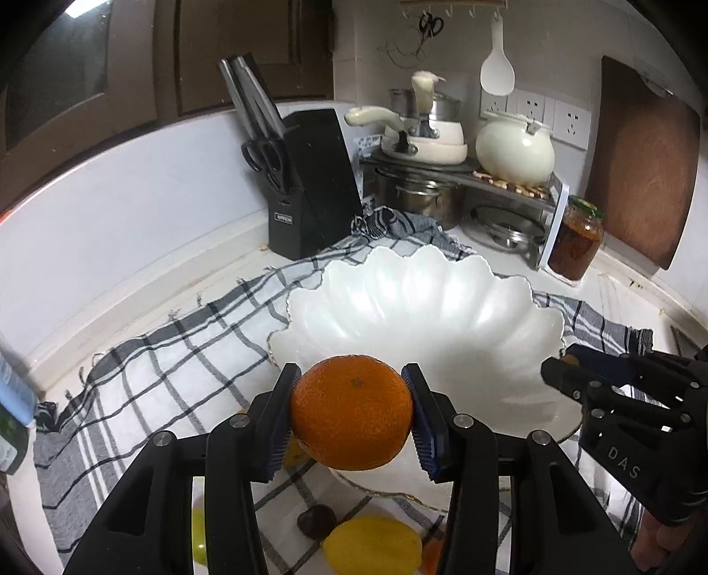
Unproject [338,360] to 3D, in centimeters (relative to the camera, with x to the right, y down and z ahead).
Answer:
(-0.5, 2.2, 10.0)

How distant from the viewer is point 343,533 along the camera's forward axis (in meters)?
0.121

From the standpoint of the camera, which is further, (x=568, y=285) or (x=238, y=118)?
(x=568, y=285)

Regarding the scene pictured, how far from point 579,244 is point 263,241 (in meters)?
0.567

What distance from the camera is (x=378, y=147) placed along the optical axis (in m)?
0.513

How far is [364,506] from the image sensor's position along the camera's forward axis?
16.7cm

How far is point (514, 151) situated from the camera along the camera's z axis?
1.143 ft

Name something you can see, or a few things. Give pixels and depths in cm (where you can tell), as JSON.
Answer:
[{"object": "yellow fruit", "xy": [372, 546]}, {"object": "black knife block", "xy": [314, 186], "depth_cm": 36.8}, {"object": "dark small fruit", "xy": [317, 522], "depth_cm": 14.2}, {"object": "white scalloped bowl", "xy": [421, 305], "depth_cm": 32.0}, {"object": "black-and-white checked cloth", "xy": [177, 367], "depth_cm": 26.2}, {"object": "orange", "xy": [352, 414], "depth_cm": 8.1}]

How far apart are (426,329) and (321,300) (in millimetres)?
124

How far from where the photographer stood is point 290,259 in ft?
1.410

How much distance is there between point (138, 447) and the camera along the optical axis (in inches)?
7.11

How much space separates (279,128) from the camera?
284 millimetres

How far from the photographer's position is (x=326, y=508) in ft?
0.504

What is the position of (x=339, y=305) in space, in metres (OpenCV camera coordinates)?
(-0.012, 0.005, 0.293)

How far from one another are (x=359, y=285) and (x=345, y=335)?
0.194 ft

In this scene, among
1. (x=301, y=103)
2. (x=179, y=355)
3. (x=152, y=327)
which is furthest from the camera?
(x=301, y=103)

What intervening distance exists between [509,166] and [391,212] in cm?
23.6

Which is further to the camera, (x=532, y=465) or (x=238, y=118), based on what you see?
(x=238, y=118)
